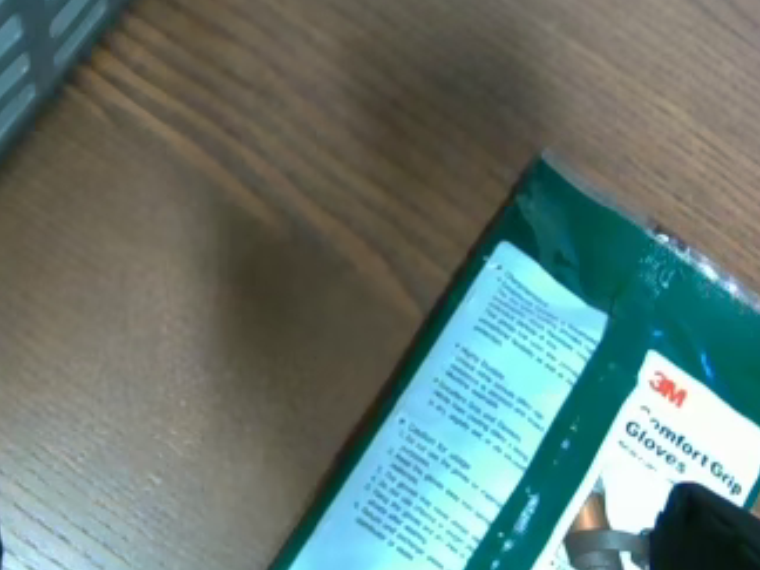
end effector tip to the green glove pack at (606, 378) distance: 21.3 cm
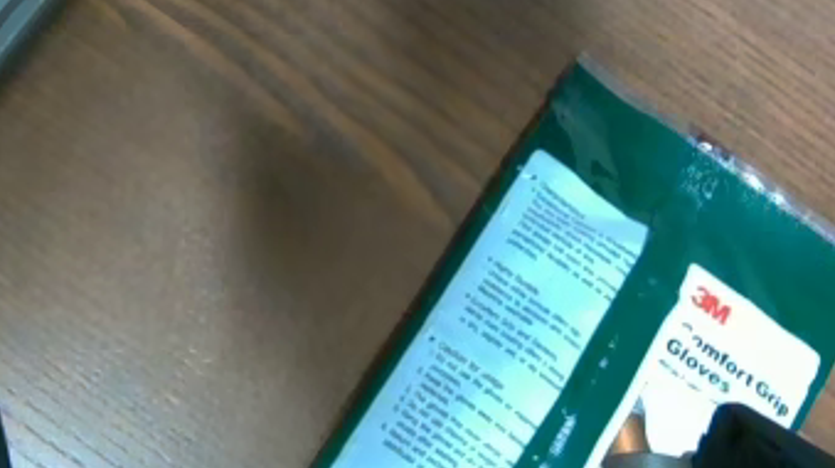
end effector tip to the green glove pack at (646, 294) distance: 21.3 cm
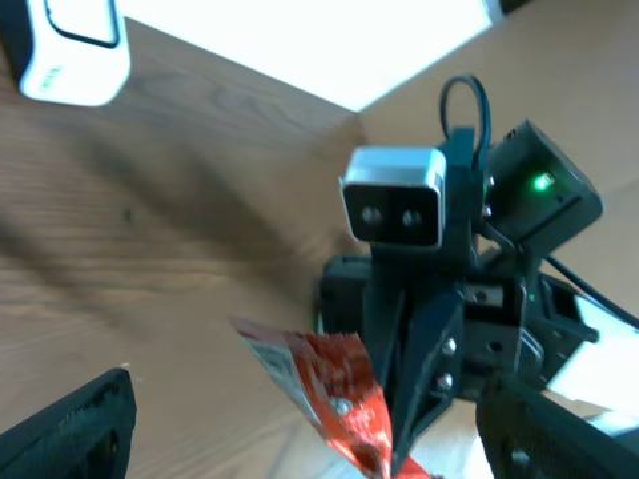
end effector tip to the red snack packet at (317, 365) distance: 1.4 cm
